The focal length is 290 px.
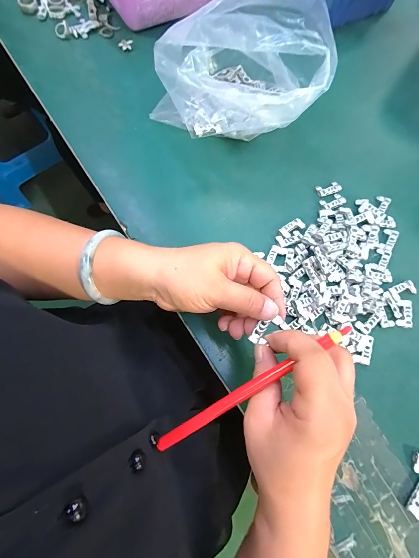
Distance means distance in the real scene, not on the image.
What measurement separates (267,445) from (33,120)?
1266 mm

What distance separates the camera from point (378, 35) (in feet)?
1.50

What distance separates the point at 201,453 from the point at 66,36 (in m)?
0.57

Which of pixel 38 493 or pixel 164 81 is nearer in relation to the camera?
pixel 38 493

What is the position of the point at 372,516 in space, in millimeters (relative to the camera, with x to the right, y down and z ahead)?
(142, 206, 250)

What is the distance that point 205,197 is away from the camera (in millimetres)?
352

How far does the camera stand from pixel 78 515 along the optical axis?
0.14 meters

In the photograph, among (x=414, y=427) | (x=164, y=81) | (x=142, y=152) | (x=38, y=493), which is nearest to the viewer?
(x=38, y=493)

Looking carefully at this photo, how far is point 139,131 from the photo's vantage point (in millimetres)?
375

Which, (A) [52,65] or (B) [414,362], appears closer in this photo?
(B) [414,362]

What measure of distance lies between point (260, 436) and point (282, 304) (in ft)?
0.32

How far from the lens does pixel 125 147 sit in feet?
1.19

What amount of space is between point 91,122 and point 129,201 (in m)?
0.13

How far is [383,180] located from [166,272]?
31.9 centimetres

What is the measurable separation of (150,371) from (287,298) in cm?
15.8

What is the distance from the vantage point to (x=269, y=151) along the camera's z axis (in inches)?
14.81

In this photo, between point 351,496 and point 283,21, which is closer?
point 351,496

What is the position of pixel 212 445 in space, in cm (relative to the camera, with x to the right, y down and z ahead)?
(0.3, 17.6, 30.4)

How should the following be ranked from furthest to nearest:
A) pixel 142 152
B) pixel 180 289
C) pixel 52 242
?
pixel 142 152 → pixel 52 242 → pixel 180 289

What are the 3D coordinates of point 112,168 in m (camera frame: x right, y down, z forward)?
(-0.119, -0.136, 0.347)

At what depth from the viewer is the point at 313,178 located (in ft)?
1.19

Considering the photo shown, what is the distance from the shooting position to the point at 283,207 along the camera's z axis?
346mm

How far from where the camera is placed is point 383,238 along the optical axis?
1.108 feet
